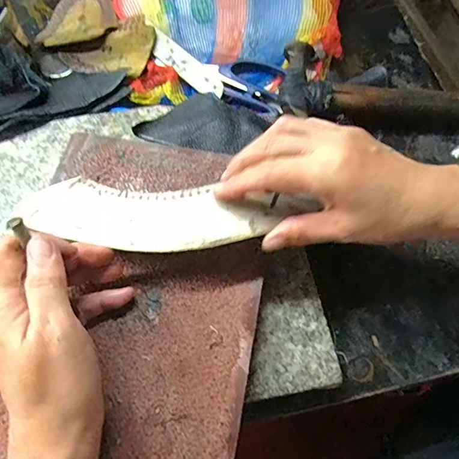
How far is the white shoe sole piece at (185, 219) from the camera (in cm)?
29.5
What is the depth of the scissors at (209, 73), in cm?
41.5
